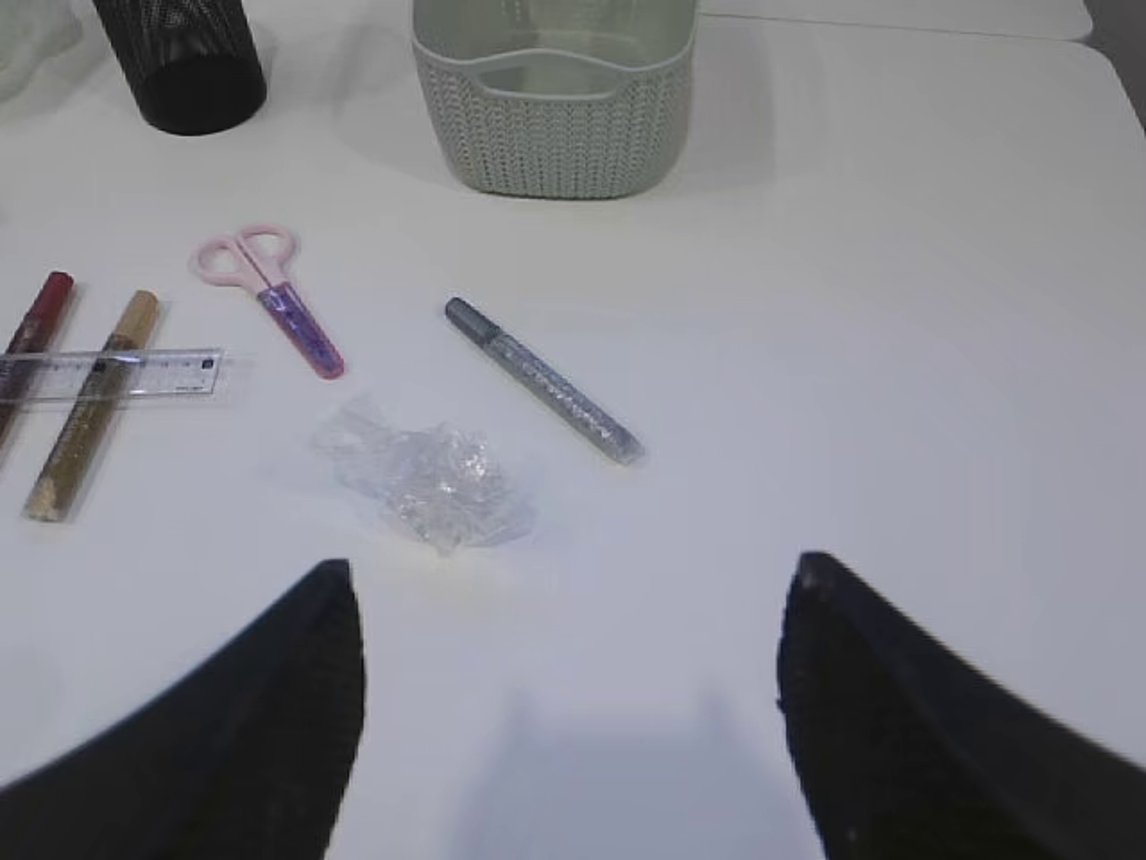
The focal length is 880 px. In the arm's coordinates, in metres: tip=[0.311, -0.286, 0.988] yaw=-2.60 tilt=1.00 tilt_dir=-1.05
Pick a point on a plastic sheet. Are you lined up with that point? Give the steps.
Plastic sheet: pixel (427, 473)
Where the gripper would land, going straight down: (539, 821)
Offset right in the image ~ -0.051 m
Offset up in the image ~ 0.145 m
Image right, in the arm's axes = (cos(yaw), sin(yaw)) = (cos(-2.60), sin(-2.60)) = (-0.857, -0.516)
Image up, in the arm's axes = (-sin(yaw), cos(yaw)) = (0.516, -0.857)
Move = offset right * image right + offset up * image up = -0.051 * (-0.857, -0.516) + 0.145 * (0.516, -0.857) = (0.119, -0.098) m
Target = tip + move = (0.311, -0.286) + (0.119, -0.098) = (0.430, -0.384) m
Distance to move = sqrt(0.119**2 + (-0.098)**2) = 0.154 m
Lined up (within 0.02 m)? 0.154 >= 0.02, so no
